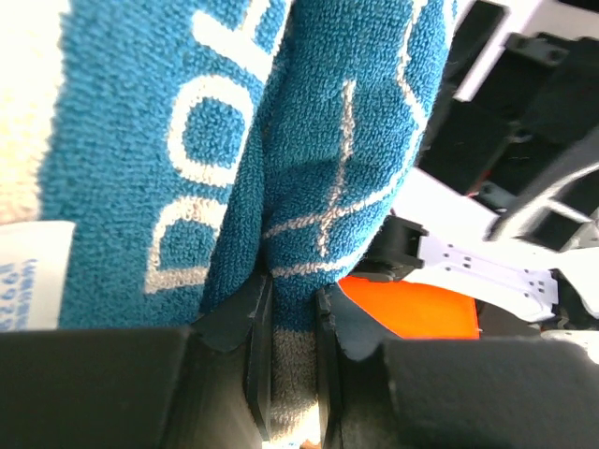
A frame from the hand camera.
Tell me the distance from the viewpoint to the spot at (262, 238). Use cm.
12.3 centimeters
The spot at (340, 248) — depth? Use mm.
117 millimeters
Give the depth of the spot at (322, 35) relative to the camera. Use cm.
10.1 centimeters
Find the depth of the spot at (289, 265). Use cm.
11.8 centimeters
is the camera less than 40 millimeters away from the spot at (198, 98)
No
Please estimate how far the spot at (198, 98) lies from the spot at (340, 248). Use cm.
6.1 centimeters
